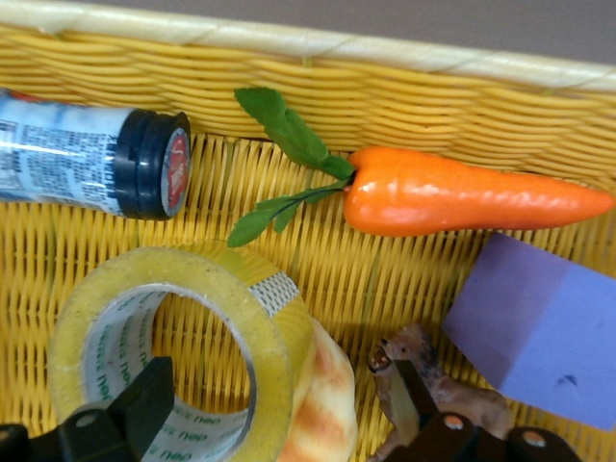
**Question:** Give the 3D distance separating the carrot at (462, 204) and pixel (498, 111). (in centimetres) No need to be exact.
**Answer:** 4 centimetres

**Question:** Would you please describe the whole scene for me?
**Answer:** Several items lie in a yellow woven basket, including an orange toy carrot with green leaves, a roll of clear yellowish tape and a purple block. There is also a container with a black cap, a brown animal figurine and a pale, browned item partly hidden behind the tape. Black gripper parts are visible along the bottom edge.

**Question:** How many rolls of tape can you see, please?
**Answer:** One roll of tape.

**Question:** what depth is pixel (440, 247) at
(in centimetres) No need to be exact.
**Answer:** 21 centimetres

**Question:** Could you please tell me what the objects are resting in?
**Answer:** They are resting in a yellow woven basket with a pale rim.

